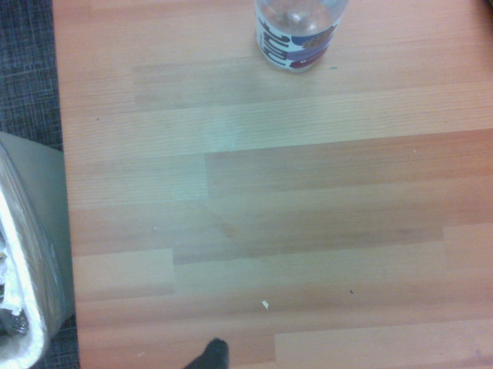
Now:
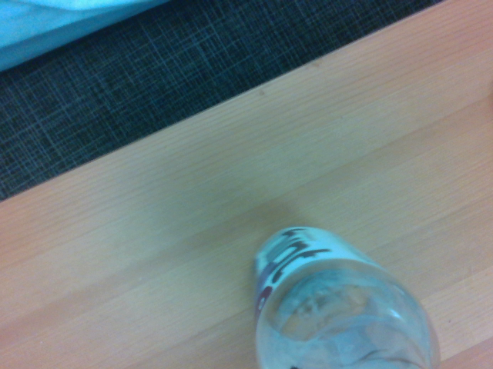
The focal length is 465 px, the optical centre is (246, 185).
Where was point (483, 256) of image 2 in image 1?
[415, 77]
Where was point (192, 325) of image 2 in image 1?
[219, 51]
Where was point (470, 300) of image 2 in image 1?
[397, 101]
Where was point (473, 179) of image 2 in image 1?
[425, 26]
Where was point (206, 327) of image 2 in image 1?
[227, 56]
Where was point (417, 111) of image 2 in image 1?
out of view
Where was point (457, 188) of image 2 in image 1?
[413, 28]
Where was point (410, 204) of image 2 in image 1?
[379, 27]
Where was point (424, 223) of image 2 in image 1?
[384, 42]
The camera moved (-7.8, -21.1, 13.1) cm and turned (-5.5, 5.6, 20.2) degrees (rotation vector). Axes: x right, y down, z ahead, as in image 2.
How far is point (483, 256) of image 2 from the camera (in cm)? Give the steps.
In image 1: (415, 77)
Lens distortion: small
Without the rotation = (415, 77) rotated by (5.5, -5.6, -20.2) degrees = (315, -12)
Shift in y = -12 − 256 = -268 px
Pixels from centre = -12 − 185 = -197 px
Depth = (focal length × move down − pixels from centre × move ahead) ÷ shift = (465 × (-21.1) − (-197) × 13.1) ÷ (-268) = (-9811.5 − (-2580.7)) ÷ (-268) = -7230.8 ÷ (-268) = 27.0 cm
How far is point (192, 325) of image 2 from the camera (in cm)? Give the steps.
In image 1: (219, 51)
Lens distortion: small
Without the rotation = (219, 51) rotated by (5.5, -5.6, -20.2) degrees = (117, 26)
Shift in y = 26 − 325 = -299 px
Pixels from centre = 26 − 185 = -159 px
Depth = (focal length × move down − pixels from centre × move ahead) ÷ shift = (465 × (-21.1) − (-159) × 13.1) ÷ (-299) = (-9811.5 − (-2082.9)) ÷ (-299) = -7728.6 ÷ (-299) = 25.8 cm
